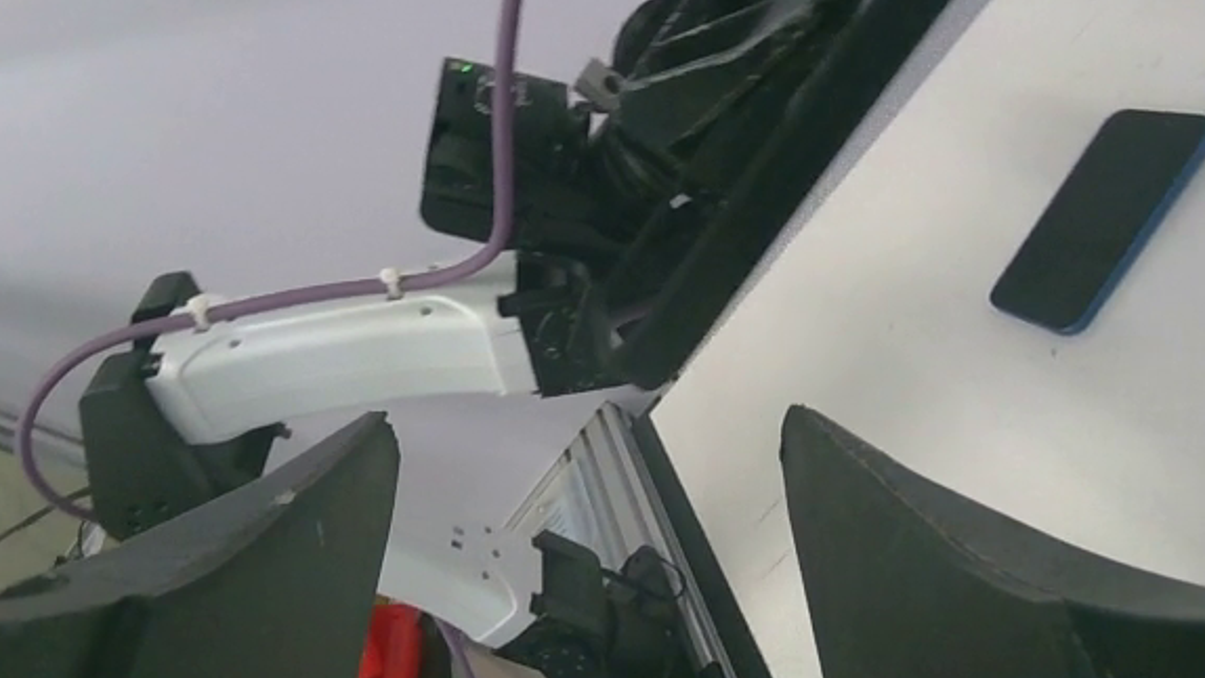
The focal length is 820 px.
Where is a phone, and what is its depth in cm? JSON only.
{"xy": [1132, 171], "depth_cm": 48.2}
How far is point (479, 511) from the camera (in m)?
0.928
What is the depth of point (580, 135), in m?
0.320
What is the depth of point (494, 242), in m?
0.338
